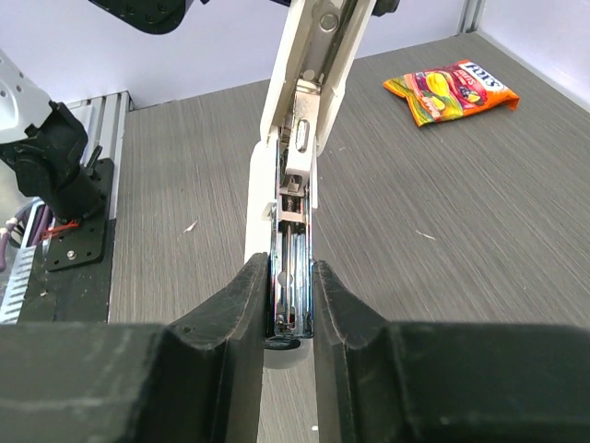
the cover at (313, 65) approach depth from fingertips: 6.0 centimetres
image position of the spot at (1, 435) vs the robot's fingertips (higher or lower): lower
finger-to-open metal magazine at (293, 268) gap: 1.2 centimetres
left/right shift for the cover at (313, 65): right: 1.0 centimetres
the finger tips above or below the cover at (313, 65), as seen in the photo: below
